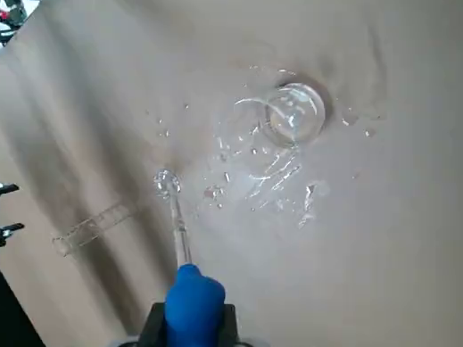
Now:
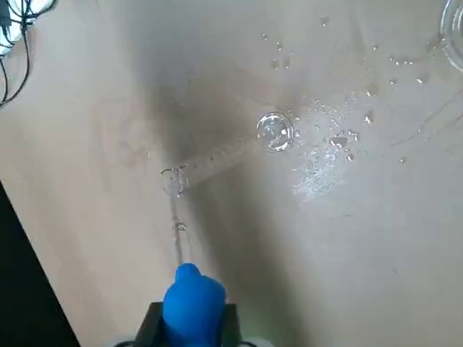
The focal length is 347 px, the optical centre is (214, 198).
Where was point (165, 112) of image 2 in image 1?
[87, 163]
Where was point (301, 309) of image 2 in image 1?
hidden
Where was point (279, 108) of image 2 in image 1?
[167, 166]
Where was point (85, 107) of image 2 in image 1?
[26, 153]
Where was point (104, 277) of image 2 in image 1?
[61, 296]
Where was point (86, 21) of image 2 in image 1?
[18, 85]
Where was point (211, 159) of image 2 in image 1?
[126, 202]
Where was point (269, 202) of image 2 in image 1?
[172, 237]
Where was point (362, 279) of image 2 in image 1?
[244, 298]
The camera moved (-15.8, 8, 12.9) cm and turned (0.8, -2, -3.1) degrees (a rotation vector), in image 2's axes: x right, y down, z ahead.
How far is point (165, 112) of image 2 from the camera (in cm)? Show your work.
Match in image 1: (87, 163)
Lens distortion: small
Corrected for the turn = (87, 163) rotated by (-0.8, 2, 3.1) degrees = (103, 162)
Shift in x = 103 - 165 = -62 px
Pixels from centre = 103 - 214 = -111 px
Depth = (focal length * move right - pixels from centre * move ahead) / shift = (347 * (-15.8) - (-111) * 12.9) / (-62) = (-5482.6 - (-1431.9)) / (-62) = -4050.7 / (-62) = 65.3 cm
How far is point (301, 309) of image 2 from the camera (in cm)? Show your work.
Match in image 1: hidden, so can't triangulate
Depth ~ 62.7 cm
